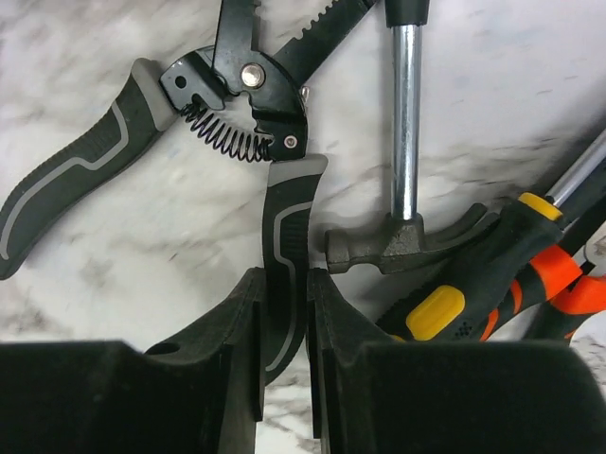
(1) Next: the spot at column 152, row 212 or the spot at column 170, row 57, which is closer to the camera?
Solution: The spot at column 170, row 57.
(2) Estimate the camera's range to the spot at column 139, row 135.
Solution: 12.2 cm.
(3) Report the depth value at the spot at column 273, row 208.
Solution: 13.0 cm.
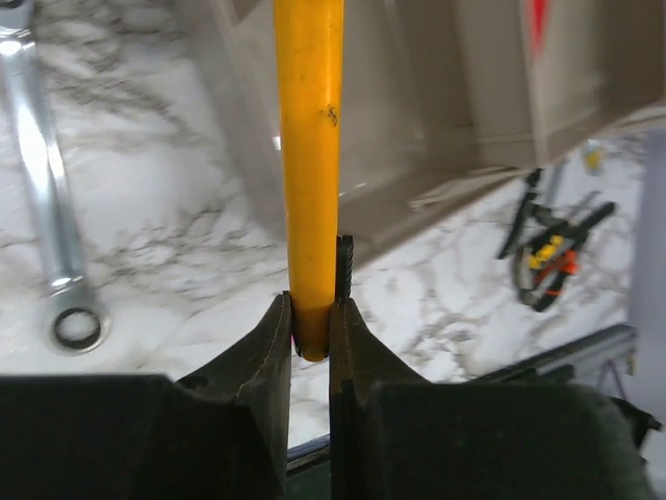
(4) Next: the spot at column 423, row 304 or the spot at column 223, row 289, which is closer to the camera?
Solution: The spot at column 223, row 289.
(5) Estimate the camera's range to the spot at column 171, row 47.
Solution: 27.4 cm.
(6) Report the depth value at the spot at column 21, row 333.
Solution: 25.3 cm.
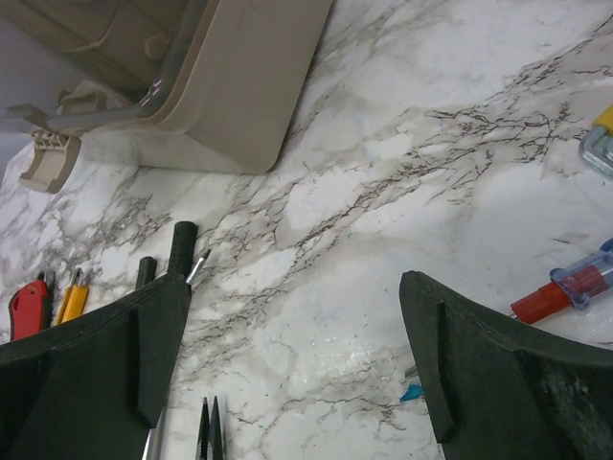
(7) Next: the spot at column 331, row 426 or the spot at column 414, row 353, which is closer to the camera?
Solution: The spot at column 414, row 353.
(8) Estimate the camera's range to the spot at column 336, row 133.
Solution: 28.5 cm.
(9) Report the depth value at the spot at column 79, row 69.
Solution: 22.2 cm.
